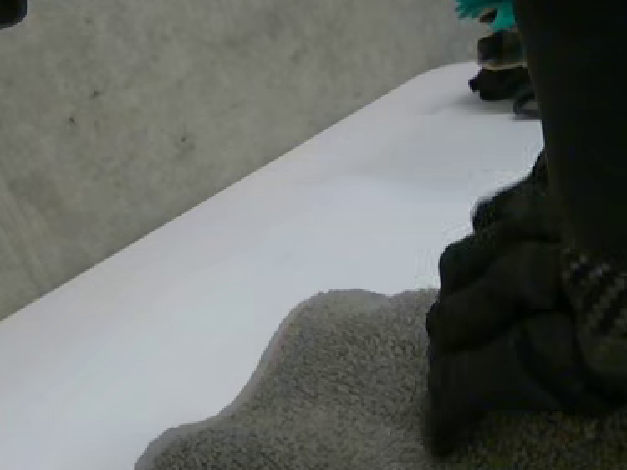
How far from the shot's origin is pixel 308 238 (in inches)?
21.93

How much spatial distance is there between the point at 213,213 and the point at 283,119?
7.49 inches

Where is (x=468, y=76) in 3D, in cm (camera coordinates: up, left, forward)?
(21.2, -20.5, 87.6)

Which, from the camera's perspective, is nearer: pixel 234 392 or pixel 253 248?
pixel 234 392

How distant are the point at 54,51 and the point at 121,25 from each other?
0.270 feet

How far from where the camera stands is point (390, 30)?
95.4cm

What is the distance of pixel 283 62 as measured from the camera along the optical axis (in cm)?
83.9

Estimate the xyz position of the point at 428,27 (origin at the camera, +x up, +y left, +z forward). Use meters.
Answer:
(0.320, -0.177, 1.005)

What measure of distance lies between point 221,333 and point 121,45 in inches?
15.59

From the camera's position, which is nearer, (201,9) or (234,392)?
(234,392)

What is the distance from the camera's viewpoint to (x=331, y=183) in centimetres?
66.6

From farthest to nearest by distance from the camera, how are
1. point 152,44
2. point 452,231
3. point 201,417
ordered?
point 152,44
point 452,231
point 201,417

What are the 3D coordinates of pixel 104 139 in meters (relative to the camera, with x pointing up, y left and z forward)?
(0.104, 0.229, 0.697)

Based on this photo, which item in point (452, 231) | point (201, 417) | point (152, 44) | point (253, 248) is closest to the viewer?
point (201, 417)

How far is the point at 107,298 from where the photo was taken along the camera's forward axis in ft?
1.94

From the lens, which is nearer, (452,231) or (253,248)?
(452,231)

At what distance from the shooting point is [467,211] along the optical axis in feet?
1.64

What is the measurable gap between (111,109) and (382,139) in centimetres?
30.5

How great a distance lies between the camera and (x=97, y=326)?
540 mm

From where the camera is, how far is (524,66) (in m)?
0.65

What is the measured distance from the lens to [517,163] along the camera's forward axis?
54.9cm

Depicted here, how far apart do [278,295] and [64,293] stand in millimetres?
287

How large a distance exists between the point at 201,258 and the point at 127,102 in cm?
22.5
